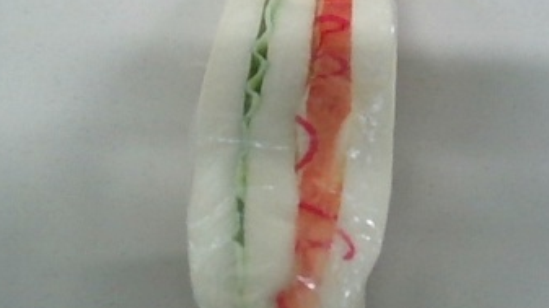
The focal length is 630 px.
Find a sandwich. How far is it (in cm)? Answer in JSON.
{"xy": [294, 206], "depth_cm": 12.6}
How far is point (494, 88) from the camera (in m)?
0.21
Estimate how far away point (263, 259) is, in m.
0.12
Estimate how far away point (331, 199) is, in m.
0.13
